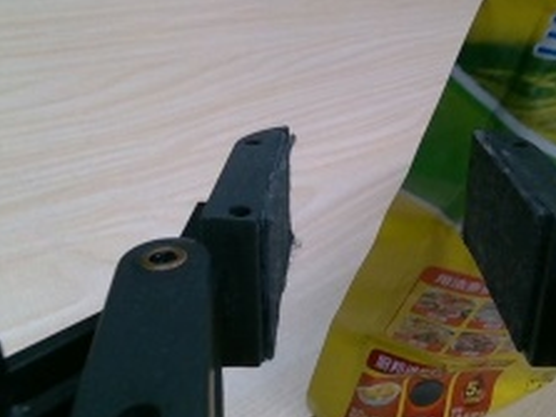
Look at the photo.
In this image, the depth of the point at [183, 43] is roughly 37.4 centimeters.
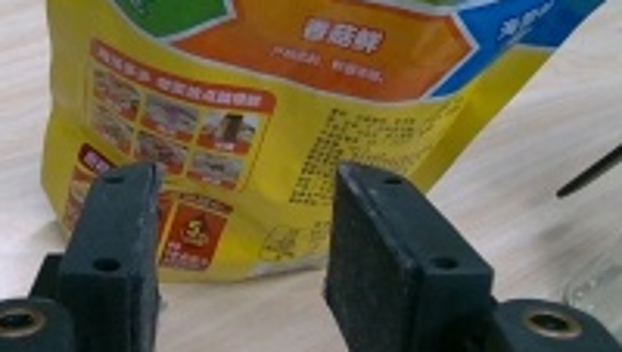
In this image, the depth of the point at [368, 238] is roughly 9.8 centimeters.
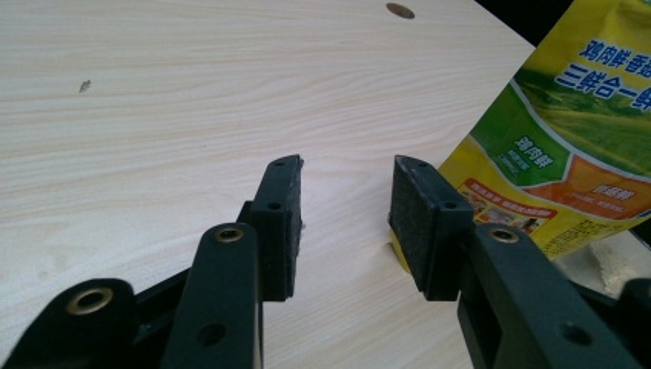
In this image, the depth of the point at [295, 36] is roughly 38.8 centimeters.
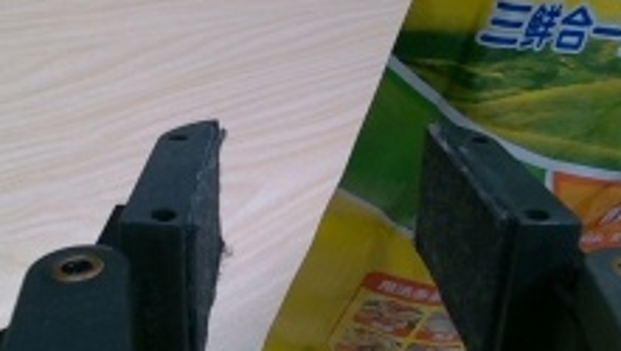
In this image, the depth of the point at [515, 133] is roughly 12.1 centimeters.
